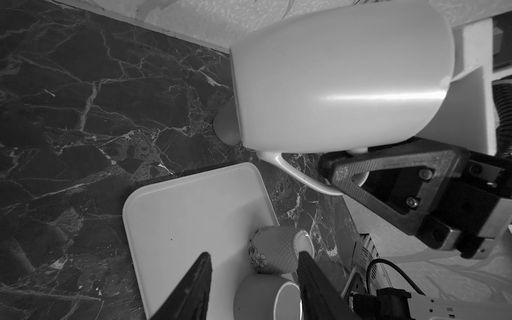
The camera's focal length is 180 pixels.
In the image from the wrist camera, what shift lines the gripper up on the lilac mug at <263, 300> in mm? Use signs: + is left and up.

-14, -201

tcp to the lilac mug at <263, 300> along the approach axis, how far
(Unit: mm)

86

